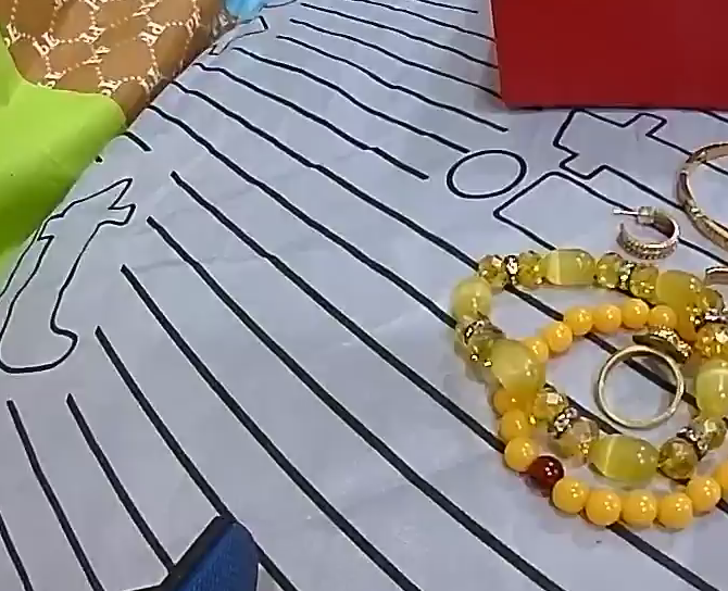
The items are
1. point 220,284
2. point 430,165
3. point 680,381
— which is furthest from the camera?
point 430,165

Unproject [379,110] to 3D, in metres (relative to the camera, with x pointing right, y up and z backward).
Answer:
(0.004, 0.074, -0.262)

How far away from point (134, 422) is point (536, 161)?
15.0 cm

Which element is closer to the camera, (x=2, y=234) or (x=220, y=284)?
(x=220, y=284)

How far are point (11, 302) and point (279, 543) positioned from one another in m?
0.15

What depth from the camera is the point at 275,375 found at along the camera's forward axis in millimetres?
176

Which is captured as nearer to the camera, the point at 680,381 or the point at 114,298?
the point at 680,381

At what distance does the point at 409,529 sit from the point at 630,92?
17.4 cm

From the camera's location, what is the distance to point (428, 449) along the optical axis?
150 mm

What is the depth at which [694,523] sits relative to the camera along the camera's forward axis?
0.396ft

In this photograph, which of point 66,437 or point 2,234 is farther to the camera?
point 2,234

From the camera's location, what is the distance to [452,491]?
14.1 cm

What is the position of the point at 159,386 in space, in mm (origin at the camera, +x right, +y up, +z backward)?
(-59, -25, -182)

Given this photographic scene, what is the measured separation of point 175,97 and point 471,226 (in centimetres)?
19.0

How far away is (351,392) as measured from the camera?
0.546 feet

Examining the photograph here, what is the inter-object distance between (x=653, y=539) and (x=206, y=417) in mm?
113

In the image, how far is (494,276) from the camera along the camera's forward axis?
0.586 feet

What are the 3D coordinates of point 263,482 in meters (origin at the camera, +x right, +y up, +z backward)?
(-0.025, -0.044, -0.154)

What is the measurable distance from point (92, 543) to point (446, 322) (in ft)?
0.36

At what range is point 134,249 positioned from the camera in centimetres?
23.0

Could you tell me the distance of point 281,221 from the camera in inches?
8.73

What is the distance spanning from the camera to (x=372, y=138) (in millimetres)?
248

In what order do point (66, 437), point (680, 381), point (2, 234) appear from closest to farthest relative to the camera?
point (680, 381) < point (66, 437) < point (2, 234)
